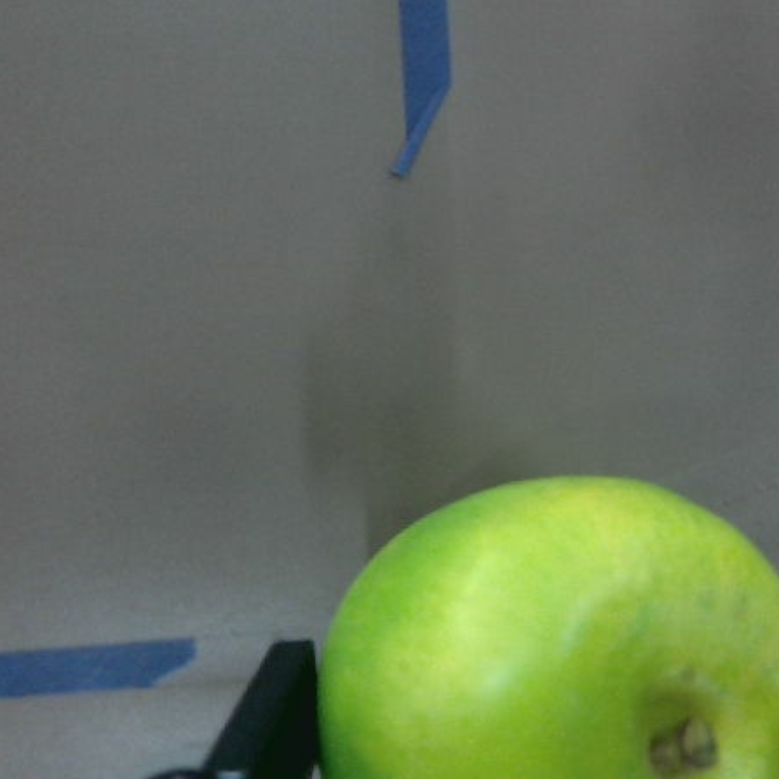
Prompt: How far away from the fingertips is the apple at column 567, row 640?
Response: Roughly 39 millimeters.

